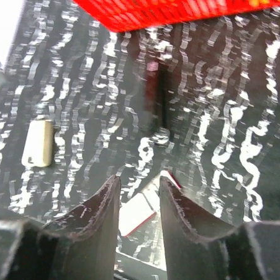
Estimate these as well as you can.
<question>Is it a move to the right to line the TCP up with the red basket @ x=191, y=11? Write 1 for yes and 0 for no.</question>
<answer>1</answer>
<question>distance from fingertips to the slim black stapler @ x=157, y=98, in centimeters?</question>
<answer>It measures 26 centimeters.</answer>
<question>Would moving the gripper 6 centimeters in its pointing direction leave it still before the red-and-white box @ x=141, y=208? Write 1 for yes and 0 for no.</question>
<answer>1</answer>
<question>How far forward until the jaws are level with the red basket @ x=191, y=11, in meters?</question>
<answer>0.37 meters more.</answer>
